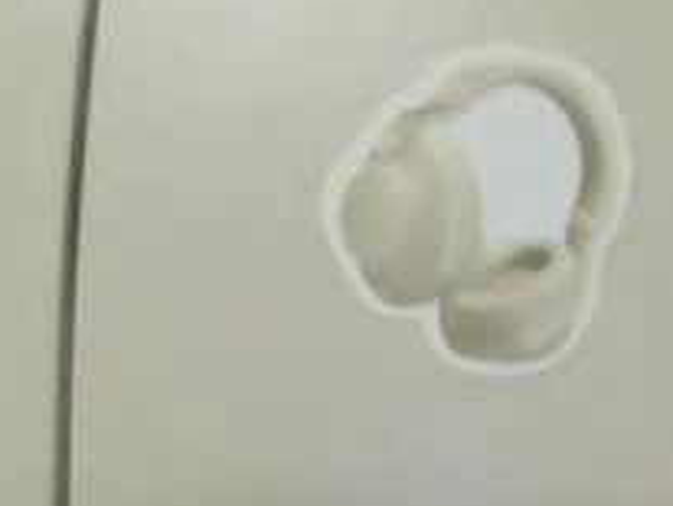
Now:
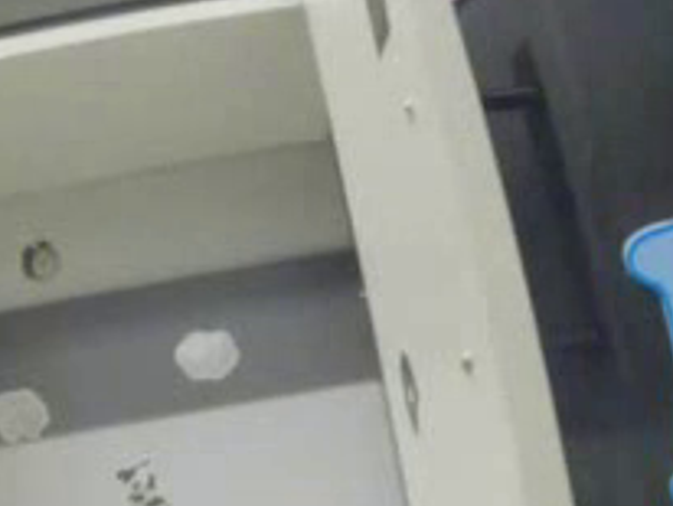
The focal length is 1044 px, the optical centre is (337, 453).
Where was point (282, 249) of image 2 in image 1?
hidden
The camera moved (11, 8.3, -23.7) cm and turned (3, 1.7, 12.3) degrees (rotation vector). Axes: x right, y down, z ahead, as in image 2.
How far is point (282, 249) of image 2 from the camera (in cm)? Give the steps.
Same point in image 1: hidden, so can't triangulate
Estimated depth ≈ 59.4 cm
